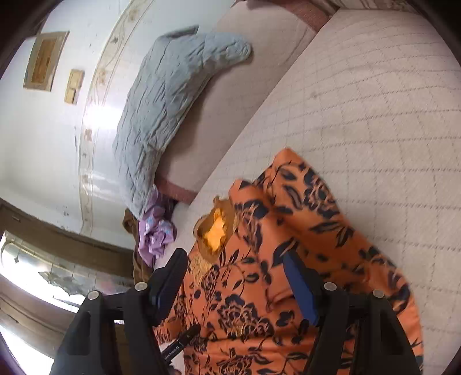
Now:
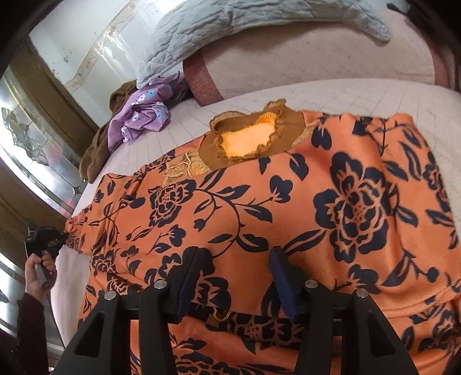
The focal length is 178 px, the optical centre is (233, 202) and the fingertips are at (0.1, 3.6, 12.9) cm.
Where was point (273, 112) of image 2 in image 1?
[218, 208]
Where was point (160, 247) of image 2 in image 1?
[213, 307]
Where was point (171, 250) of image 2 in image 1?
[218, 305]
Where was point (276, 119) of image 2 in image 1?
[221, 213]
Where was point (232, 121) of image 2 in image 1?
[204, 225]
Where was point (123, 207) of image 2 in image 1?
[191, 302]
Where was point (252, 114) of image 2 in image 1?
[210, 213]
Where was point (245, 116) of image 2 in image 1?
[208, 217]
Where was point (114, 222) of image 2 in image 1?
[193, 313]
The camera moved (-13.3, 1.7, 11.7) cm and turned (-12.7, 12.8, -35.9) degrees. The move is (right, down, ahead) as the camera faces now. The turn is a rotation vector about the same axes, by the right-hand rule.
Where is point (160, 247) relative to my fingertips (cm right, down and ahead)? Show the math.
Match in image 1: (213, 307)
Lens distortion: too large to triangulate
Depth ≈ 16.4 cm
Right of the camera ≈ -7.3 cm
Down from the camera ≈ 4.5 cm
From the fingertips = (right, down, depth) − fingertips = (-7.3, 4.5, 16.4) − (0.1, 3.6, 12.9) = (-7.4, 0.9, 3.5) cm
Is that point where the fingertips would close? no
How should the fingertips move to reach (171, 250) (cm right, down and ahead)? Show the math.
Match in image 1: (218, 305)
Lens distortion: too large to triangulate
Depth ≈ 15.7 cm
Right of the camera ≈ -5.9 cm
Down from the camera ≈ 4.5 cm
From the fingertips = (right, down, depth) − fingertips = (-5.9, 4.5, 15.7) − (0.1, 3.6, 12.9) = (-6.0, 0.9, 2.8) cm
Is that point where the fingertips would close? no
